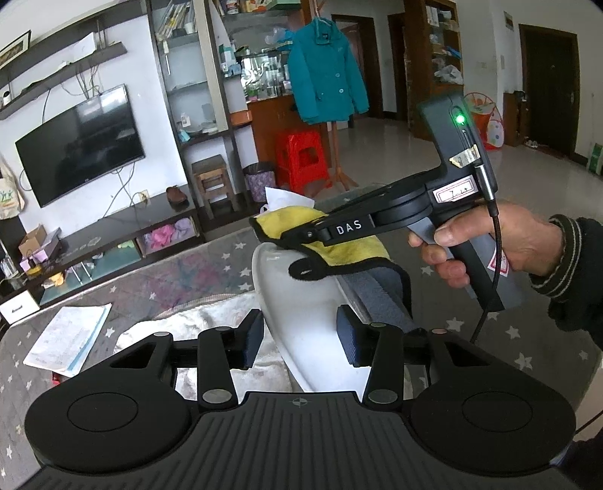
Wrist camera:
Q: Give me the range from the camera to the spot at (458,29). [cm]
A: Maybe 272.2 cm.
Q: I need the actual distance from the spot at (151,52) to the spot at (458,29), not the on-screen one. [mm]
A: Around 4073 mm.
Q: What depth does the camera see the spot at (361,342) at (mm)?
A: Around 105 mm.
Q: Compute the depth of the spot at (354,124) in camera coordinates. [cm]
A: It's about 457.2 cm away.
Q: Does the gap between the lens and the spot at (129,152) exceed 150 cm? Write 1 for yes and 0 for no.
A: 1
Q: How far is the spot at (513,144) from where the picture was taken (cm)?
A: Maybe 318.1 cm.
